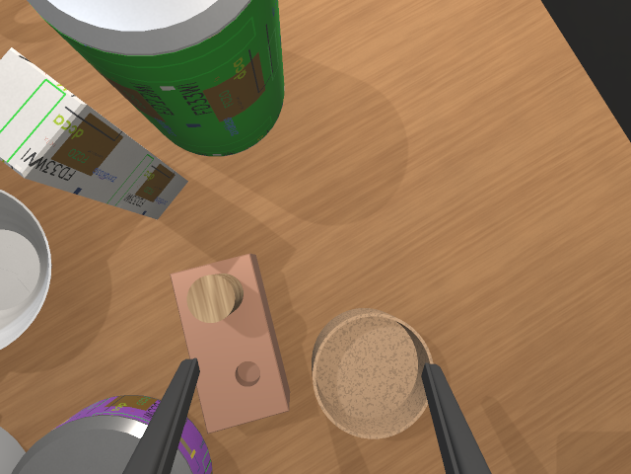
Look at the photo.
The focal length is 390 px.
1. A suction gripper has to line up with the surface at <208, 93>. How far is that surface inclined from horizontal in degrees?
~90°
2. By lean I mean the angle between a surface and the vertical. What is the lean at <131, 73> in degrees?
~0°
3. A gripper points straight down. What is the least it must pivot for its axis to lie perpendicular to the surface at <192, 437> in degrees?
~90°
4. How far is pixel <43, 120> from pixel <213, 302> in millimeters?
~83 mm
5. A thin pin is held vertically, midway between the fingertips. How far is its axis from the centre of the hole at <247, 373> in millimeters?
~32 mm
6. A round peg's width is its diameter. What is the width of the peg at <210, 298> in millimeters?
~19 mm
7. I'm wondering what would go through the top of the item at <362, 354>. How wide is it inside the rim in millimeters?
~55 mm
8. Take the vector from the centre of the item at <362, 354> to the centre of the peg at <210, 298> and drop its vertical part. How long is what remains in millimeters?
~80 mm
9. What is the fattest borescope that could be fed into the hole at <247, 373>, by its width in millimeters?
~12 mm
